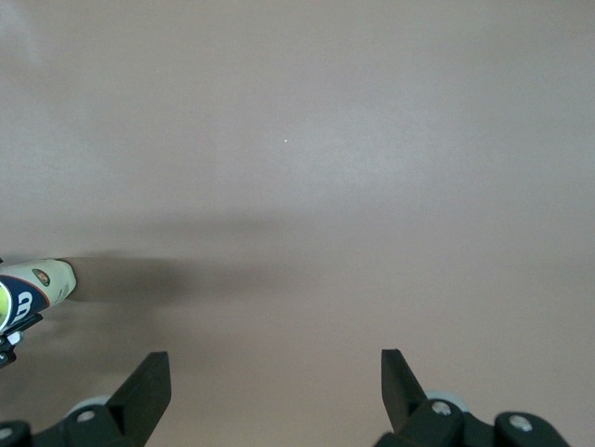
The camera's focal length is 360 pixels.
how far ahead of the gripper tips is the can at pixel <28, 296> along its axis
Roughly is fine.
approximately 28 cm
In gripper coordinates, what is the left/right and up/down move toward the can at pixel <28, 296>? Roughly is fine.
33 cm to the left, 6 cm down
